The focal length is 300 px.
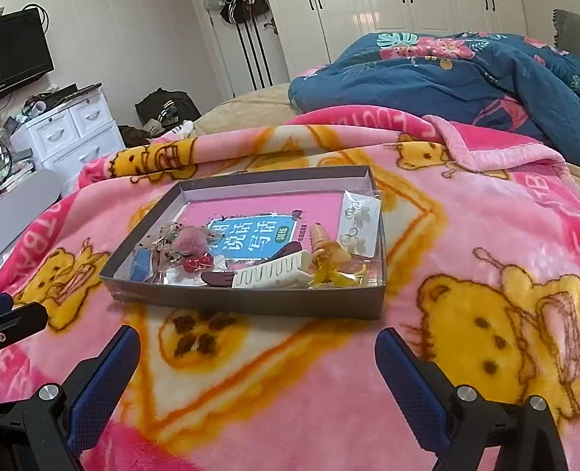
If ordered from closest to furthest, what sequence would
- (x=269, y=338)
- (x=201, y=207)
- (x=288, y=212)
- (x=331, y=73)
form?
(x=269, y=338) → (x=288, y=212) → (x=201, y=207) → (x=331, y=73)

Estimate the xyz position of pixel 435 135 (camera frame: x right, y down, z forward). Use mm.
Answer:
(270, -185, 476)

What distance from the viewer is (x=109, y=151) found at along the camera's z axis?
139.5 centimetres

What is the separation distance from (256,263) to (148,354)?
5.85 inches

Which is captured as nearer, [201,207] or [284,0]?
[201,207]

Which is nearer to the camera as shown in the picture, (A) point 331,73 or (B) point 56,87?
(A) point 331,73

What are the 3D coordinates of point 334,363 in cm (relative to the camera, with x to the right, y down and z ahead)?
(3.6, 9.7, 21.0)

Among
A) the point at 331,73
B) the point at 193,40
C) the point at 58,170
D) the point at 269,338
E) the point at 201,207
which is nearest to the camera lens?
the point at 269,338

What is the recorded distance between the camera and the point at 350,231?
287 millimetres

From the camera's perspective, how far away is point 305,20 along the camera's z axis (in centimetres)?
211.0

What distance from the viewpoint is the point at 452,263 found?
26.6 cm

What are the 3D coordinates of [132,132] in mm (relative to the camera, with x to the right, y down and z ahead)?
(-911, -625, 1489)

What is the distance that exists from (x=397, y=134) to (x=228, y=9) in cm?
314.1

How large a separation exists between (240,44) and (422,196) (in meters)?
3.329

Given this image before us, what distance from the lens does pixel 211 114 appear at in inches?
46.53

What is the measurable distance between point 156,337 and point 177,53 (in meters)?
3.053

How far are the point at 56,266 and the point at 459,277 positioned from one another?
1.898 feet

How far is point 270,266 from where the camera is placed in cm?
25.2

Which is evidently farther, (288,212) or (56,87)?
(56,87)

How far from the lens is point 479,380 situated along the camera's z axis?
6.46 inches

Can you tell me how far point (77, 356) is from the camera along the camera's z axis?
0.231m

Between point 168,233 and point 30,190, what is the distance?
113.2 cm

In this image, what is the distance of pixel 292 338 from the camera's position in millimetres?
236
